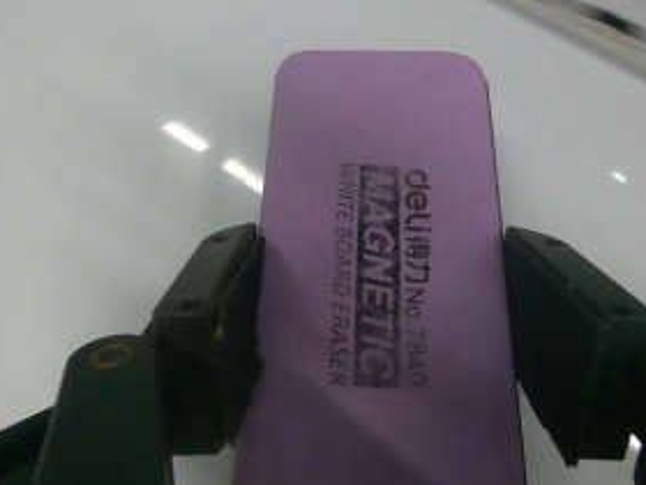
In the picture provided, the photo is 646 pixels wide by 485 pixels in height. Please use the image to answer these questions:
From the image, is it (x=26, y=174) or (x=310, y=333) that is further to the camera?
(x=26, y=174)

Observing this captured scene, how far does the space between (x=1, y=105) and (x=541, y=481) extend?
17.2 centimetres

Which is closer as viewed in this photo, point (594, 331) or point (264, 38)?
point (594, 331)

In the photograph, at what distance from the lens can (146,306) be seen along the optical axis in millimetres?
124

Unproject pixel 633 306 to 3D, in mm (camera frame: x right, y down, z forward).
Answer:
(41, 8, 65)

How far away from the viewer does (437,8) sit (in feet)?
0.542

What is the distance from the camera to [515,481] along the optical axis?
0.074 meters

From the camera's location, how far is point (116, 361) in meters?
0.064

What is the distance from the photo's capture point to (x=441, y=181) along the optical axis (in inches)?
3.63

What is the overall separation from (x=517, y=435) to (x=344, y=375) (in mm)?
28

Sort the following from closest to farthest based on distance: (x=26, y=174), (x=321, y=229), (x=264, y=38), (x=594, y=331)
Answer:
1. (x=594, y=331)
2. (x=321, y=229)
3. (x=26, y=174)
4. (x=264, y=38)

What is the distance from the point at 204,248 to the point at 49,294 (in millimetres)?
61

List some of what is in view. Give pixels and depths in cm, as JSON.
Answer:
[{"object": "purple magnetic whiteboard eraser", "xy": [384, 195], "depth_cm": 9.2}]

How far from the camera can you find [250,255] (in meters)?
0.084

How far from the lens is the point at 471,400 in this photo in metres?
0.078

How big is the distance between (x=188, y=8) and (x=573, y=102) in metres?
0.125

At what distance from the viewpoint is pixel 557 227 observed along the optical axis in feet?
0.451

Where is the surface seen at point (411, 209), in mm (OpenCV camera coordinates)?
(16, -6, 90)
